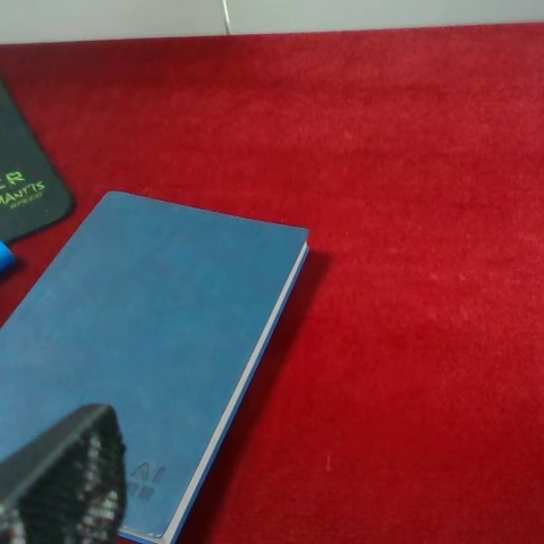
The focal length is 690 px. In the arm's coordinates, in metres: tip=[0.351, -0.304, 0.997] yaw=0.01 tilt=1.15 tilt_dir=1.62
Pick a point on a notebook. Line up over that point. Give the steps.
Notebook: pixel (150, 317)
Where the gripper would land: below the image
Gap right in the image ≈ -0.142 m
Gap up in the image ≈ 0.210 m
Image right, in the arm's axes = (cos(yaw), sin(yaw)) = (cos(0.01), sin(0.01)) = (1.000, 0.010)
Image up, in the arm's axes = (-sin(yaw), cos(yaw)) = (-0.010, 1.000)
Move = gap right × image right + gap up × image up = -0.142 × (1.000, 0.010) + 0.210 × (-0.010, 1.000) = (-0.144, 0.209) m
New position = tip + move = (0.351, -0.304) + (-0.144, 0.209) = (0.207, -0.095) m
Length of the move = √((-0.144)² + 0.209²) = 0.254 m
Lined up before the move (within 0.02 m)? 0.254 ≥ 0.02, so no
